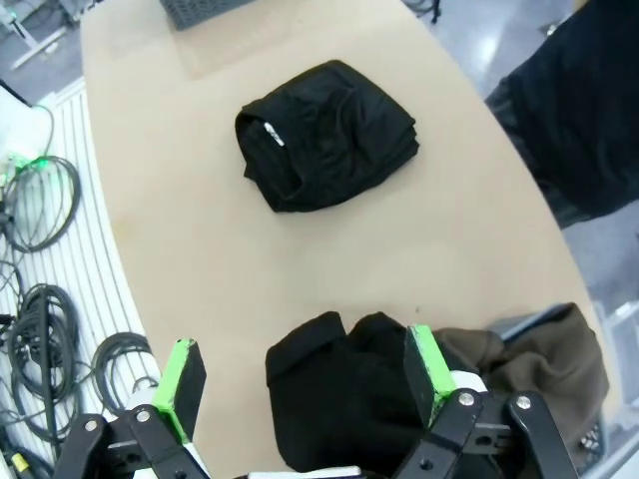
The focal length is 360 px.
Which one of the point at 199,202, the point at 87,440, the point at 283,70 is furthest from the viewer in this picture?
the point at 283,70

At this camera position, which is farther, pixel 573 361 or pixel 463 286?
pixel 463 286

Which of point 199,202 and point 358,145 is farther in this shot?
point 199,202

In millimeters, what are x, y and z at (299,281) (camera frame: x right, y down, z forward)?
(-25, 46, 455)

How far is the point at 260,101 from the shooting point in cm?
44.2

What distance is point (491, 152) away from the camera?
1.576ft

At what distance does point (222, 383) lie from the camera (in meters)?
0.43

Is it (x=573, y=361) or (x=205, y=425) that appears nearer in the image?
(x=573, y=361)

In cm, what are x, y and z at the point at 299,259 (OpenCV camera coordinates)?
(-2.5, 1.9, 46.0)

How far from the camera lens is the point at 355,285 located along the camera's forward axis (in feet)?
1.48

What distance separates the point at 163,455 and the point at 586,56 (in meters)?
0.63

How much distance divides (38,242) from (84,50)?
1.392ft

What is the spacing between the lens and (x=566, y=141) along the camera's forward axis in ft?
1.60

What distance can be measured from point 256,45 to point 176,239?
34.0 centimetres

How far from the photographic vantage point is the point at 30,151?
633 mm

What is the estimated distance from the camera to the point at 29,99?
63.02 inches

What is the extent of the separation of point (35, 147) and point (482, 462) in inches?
38.47

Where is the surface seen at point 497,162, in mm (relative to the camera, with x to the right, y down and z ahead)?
(261, -121, 477)

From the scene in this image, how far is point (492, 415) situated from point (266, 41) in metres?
0.61

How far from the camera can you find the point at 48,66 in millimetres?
1663

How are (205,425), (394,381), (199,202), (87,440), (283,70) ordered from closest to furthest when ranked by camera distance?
(87,440), (394,381), (205,425), (199,202), (283,70)

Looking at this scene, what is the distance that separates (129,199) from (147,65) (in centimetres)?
25.6

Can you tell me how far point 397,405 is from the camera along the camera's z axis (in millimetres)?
250
